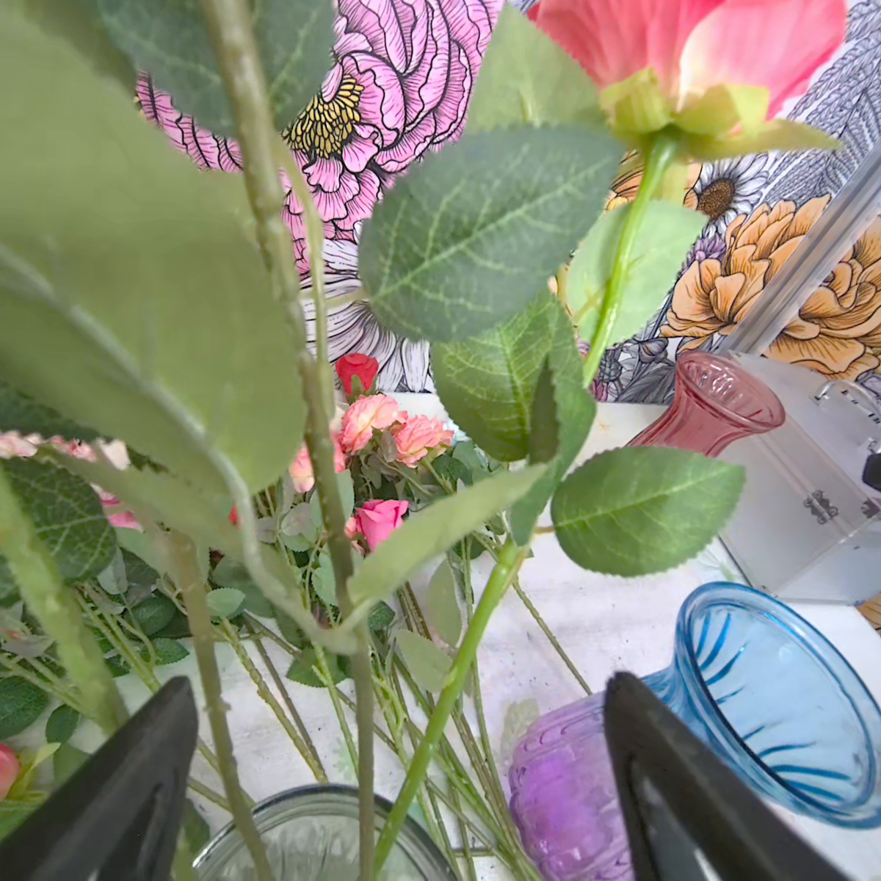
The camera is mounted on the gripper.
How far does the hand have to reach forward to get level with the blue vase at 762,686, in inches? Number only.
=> 4.5
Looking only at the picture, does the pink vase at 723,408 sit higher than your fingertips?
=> yes
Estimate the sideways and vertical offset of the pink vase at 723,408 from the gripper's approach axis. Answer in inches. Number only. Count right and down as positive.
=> 10.7, 3.5
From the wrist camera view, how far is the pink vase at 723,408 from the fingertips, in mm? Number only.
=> 429
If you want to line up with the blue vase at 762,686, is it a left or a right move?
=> right
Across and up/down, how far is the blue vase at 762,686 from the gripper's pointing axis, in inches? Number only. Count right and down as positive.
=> 7.5, 5.8
